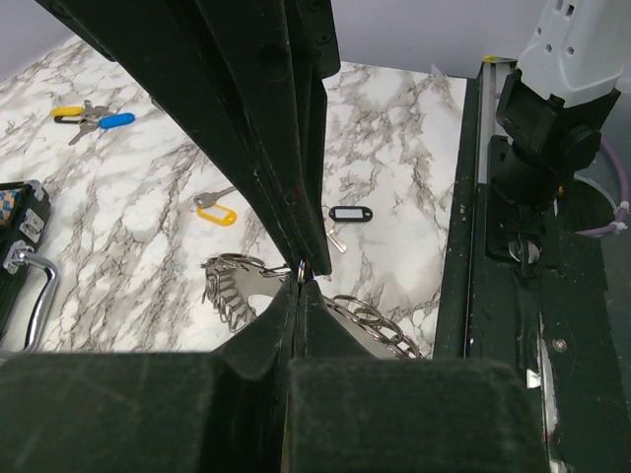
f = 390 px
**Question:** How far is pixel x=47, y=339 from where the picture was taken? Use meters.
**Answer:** 0.344

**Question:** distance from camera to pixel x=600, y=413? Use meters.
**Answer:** 0.301

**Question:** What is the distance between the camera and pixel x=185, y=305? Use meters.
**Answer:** 0.364

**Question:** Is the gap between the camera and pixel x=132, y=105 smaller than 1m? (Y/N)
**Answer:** Y

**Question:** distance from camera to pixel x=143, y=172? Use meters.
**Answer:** 0.476

